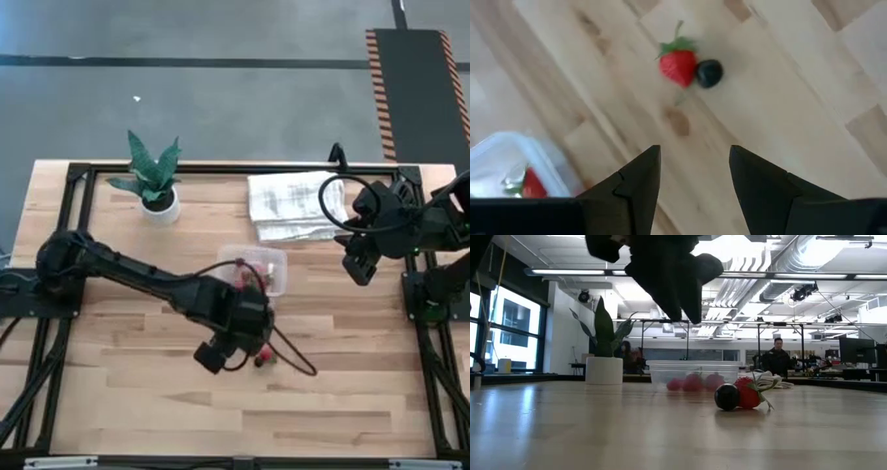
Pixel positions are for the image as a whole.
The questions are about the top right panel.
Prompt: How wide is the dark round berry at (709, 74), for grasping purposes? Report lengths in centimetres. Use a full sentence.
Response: Width-wise, the dark round berry at (709, 74) comes in at 2.3 centimetres.

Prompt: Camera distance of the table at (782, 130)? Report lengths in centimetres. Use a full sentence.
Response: From the viewpoint of this photo, the table at (782, 130) is 19.2 centimetres away.

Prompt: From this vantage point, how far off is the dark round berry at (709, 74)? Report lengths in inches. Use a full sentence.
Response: The camera is separated from the dark round berry at (709, 74) by 6.9 inches.

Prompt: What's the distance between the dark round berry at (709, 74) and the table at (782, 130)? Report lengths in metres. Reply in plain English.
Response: Straight-line distance, the dark round berry at (709, 74) to the table at (782, 130): 0.086 metres.

